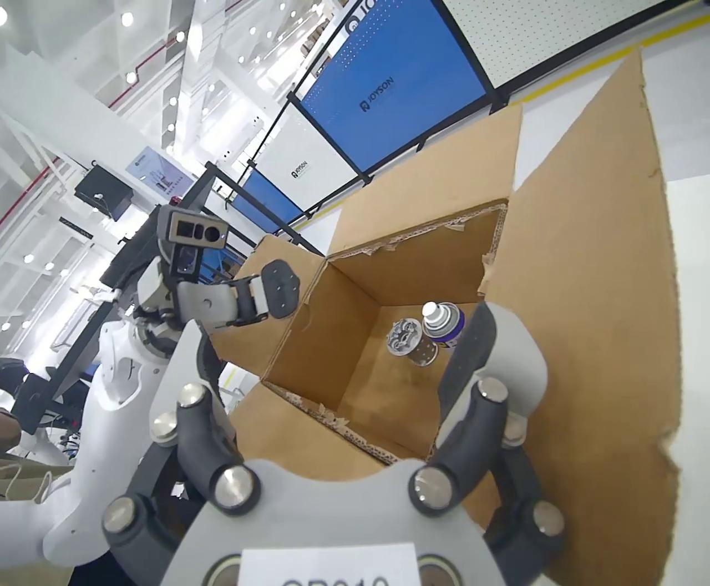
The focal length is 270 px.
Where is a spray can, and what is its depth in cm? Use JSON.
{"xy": [445, 320], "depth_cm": 27.3}
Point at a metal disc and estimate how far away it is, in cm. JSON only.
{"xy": [235, 485], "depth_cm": 5.6}
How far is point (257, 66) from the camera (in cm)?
445.9
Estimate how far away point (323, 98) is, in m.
2.465
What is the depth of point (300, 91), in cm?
254.2
